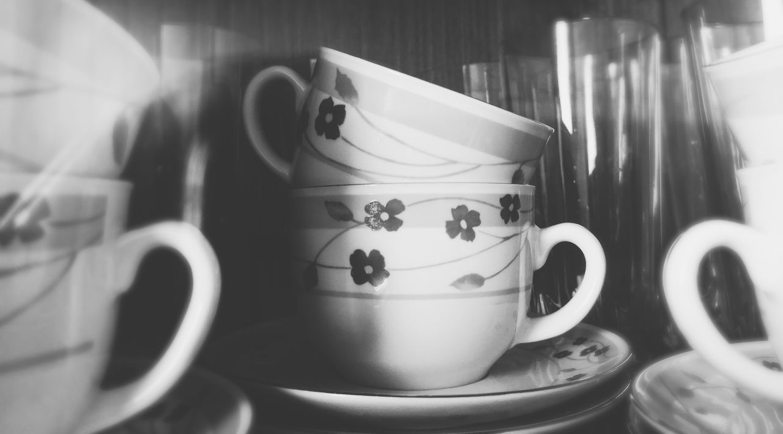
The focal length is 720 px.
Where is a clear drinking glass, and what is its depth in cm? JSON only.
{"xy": [600, 157], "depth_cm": 31.1}
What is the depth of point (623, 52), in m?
0.318
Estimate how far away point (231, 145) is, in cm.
29.7
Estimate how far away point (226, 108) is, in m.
0.292
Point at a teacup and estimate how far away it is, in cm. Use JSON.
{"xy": [393, 130], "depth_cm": 23.6}
